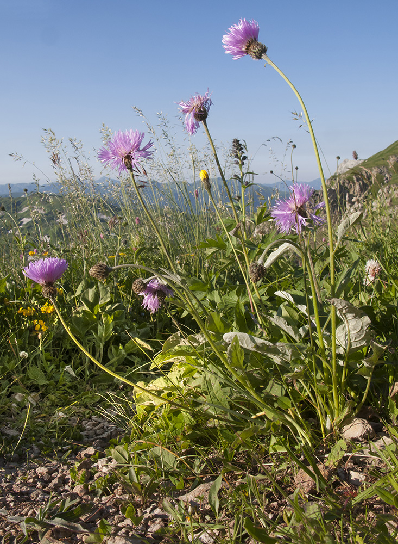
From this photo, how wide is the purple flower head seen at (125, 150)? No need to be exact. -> 68 mm
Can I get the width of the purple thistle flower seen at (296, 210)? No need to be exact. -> 60 mm
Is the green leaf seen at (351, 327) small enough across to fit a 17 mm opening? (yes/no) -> no
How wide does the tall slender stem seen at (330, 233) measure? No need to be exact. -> 4 mm
